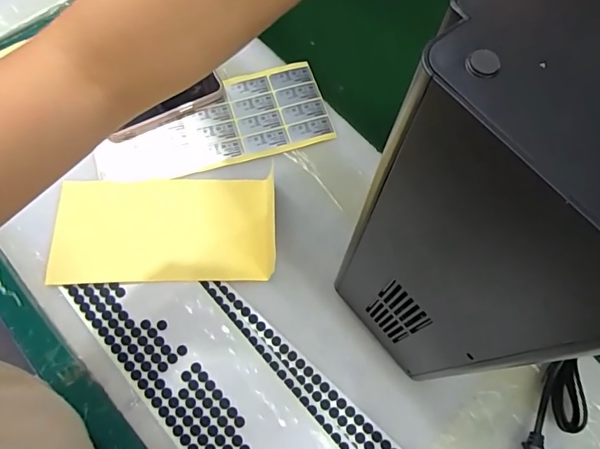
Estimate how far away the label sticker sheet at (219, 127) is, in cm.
55.6
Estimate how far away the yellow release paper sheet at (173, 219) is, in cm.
50.1
